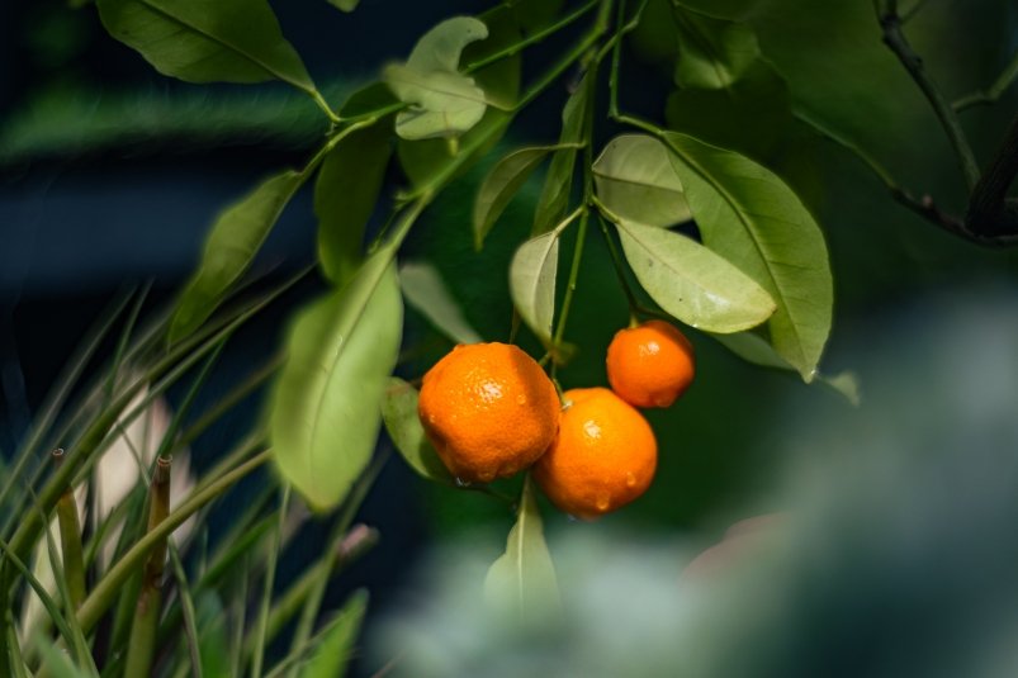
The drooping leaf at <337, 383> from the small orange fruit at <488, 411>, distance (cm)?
4 cm
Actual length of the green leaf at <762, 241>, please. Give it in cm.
7 cm
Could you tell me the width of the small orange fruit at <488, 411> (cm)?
4 cm
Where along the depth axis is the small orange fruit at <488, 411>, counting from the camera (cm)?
49 cm
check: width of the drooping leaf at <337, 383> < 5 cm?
yes
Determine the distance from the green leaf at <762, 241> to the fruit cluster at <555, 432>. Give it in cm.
8 cm
